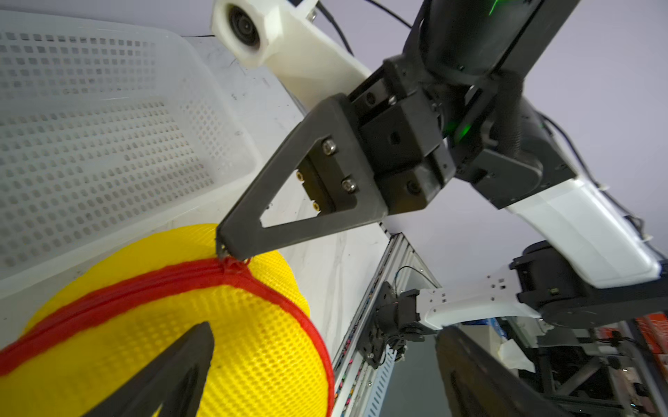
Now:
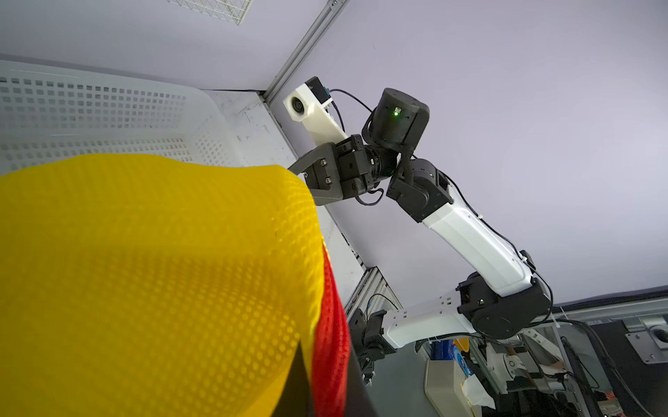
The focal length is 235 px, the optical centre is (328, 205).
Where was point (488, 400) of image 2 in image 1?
[527, 363]
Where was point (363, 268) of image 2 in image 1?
[388, 236]
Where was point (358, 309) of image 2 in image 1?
[385, 281]
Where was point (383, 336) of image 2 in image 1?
[420, 322]
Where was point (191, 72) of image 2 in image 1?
[162, 13]
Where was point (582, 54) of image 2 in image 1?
out of view
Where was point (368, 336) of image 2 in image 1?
[403, 321]
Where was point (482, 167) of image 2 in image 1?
[543, 106]
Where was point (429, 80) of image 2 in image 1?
out of view
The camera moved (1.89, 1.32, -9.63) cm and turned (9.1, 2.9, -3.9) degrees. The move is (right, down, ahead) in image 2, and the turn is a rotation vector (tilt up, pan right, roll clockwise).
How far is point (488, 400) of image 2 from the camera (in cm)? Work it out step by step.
Same point in image 1: (527, 363)
Lens distortion: small, but non-square pixels can throw off triangulation
Depth by eye ≈ 76.9 cm
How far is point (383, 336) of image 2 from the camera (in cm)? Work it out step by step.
Same point in image 1: (420, 322)
Lens distortion: small, but non-square pixels can throw off triangulation
Depth by eye ≈ 52.0 cm
